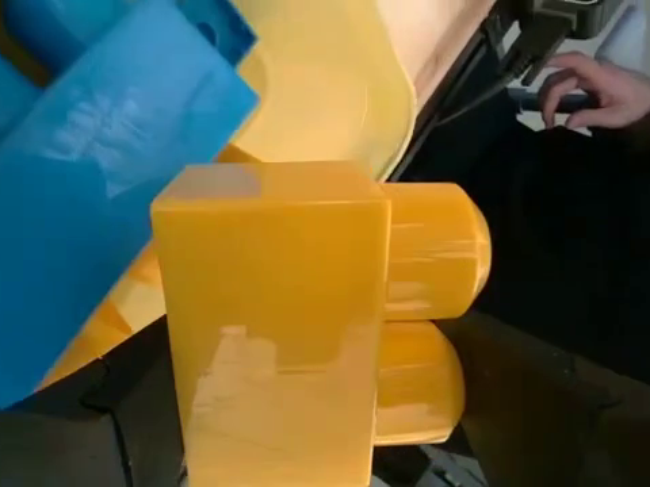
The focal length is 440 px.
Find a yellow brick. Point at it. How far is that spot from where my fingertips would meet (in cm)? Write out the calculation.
Where the fingertips would meet: at (326, 324), depth ≈ 11.0 cm
Yellow brick: at (272, 229), depth ≈ 7.0 cm
Ahead = object depth - fingertip depth = 7.0 - 11.0 = -4.0 cm
Right of the fingertips ≈ -1.2 cm
Down from the fingertips ≈ -2.2 cm
Straight-line distance = sqrt(ahead^2 + right^2 + down^2) = sqrt((-4.0)^2 + (-1.2)^2 + (-2.2)^2) = 4.7 cm
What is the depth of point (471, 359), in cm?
8.7
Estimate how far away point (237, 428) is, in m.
0.084
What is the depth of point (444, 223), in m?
0.082
